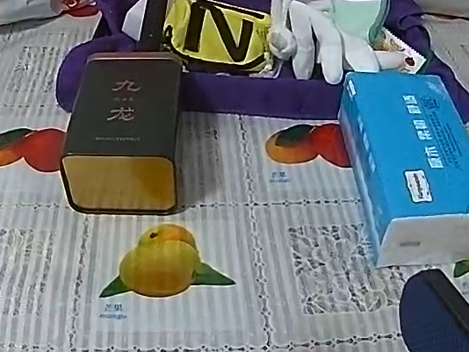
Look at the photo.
**Suppose someone pokes the blue tissue pack so it slides left in the picture; does it go toward the centre or away from the centre of the frame?
(a) toward the centre (b) away from the centre**
(a)

**Does the dark tin box located at [124, 138] come before or after the image centre in a right-to-left scan?
(a) before (b) after**
(b)

